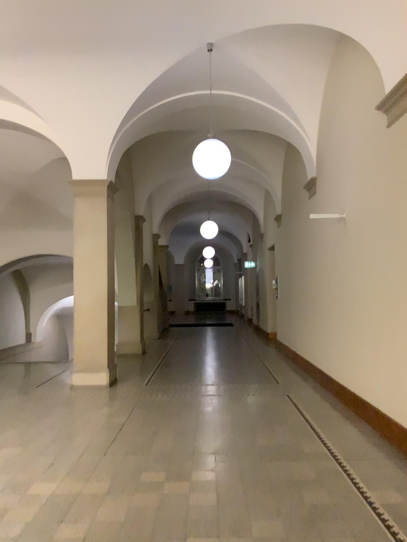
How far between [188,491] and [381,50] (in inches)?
161

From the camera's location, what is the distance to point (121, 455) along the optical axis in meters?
3.98

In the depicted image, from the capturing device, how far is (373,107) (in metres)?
4.62

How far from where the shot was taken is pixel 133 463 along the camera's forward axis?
3.79 meters

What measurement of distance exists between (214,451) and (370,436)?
5.33 ft

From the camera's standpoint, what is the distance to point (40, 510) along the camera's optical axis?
9.90ft

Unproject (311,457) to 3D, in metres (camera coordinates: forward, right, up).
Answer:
(3.91, 0.95, -1.67)

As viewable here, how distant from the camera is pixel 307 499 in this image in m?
3.15

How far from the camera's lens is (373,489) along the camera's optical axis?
10.9ft

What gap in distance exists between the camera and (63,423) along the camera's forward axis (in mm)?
4820

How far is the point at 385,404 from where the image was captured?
15.8 feet

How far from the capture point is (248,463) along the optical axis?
378 centimetres

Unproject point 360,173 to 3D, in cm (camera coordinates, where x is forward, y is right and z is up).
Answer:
(498, 175, 101)

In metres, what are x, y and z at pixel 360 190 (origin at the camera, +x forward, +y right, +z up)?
(4.98, 1.75, 0.83)
